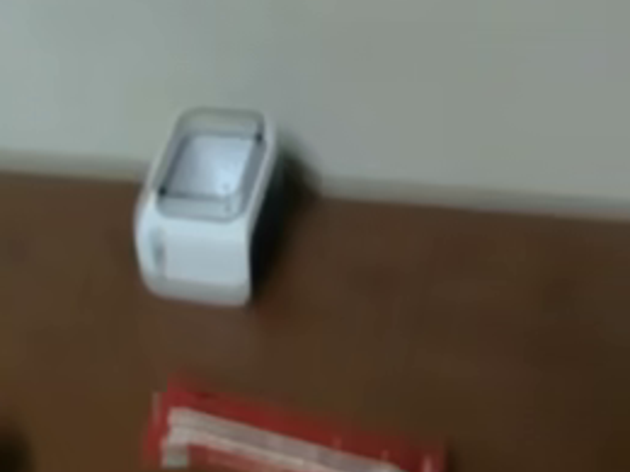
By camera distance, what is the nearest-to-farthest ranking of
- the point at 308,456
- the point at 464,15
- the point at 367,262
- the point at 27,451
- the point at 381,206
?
the point at 308,456 → the point at 27,451 → the point at 464,15 → the point at 367,262 → the point at 381,206

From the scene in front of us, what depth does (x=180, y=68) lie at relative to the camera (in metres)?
0.62

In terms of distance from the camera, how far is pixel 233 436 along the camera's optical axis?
0.46m

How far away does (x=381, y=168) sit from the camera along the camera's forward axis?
64.0 centimetres

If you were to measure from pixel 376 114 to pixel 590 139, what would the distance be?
0.16m

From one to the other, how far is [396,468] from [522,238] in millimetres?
235

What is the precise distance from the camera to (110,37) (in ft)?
2.05

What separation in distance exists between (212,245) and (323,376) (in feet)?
0.38

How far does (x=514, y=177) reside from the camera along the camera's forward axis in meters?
0.61

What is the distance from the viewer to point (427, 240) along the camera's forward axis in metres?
0.61

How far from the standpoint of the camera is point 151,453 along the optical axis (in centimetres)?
48.1

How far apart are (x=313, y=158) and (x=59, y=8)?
23.6 cm

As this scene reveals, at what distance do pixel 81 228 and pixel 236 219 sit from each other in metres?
0.19

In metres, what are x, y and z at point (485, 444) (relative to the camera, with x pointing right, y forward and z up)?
(0.100, 0.463, -0.121)

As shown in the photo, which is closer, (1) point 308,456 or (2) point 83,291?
(1) point 308,456

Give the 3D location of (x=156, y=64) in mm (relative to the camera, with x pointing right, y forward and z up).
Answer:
(-128, 628, 139)

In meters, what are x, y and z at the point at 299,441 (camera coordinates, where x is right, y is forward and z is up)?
(-0.009, 0.452, -0.117)

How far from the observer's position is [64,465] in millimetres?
481

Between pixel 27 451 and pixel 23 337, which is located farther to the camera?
pixel 23 337

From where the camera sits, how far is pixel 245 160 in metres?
0.56

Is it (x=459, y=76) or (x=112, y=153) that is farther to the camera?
(x=112, y=153)

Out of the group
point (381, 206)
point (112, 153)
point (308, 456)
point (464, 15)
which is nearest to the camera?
point (308, 456)

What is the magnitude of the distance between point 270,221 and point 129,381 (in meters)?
0.16
